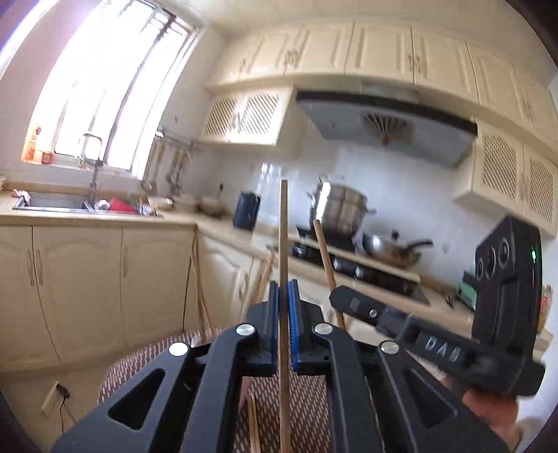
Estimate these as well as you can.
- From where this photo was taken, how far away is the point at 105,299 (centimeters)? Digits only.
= 69.5
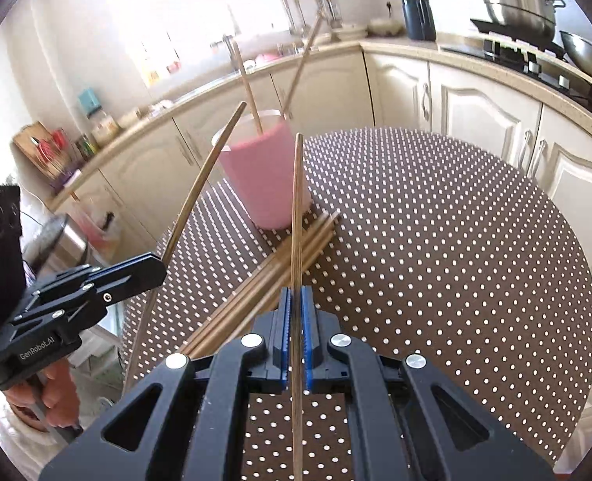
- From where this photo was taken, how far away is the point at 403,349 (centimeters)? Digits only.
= 15.9
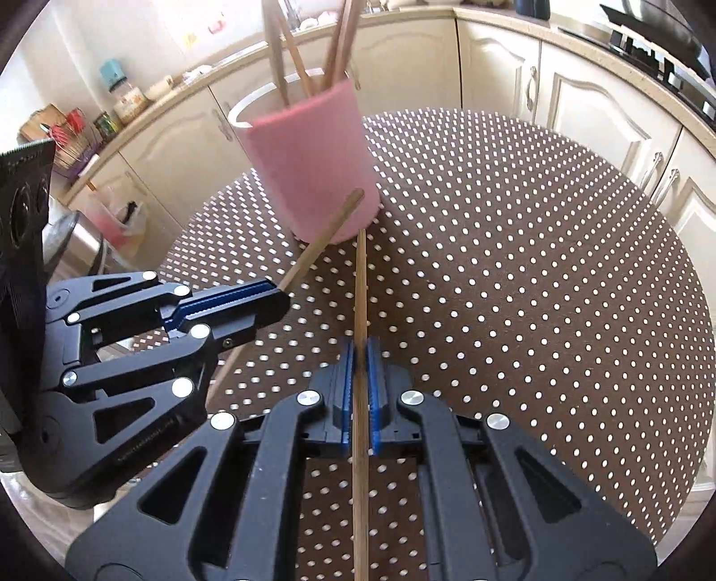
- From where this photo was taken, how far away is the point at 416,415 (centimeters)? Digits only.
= 7.0
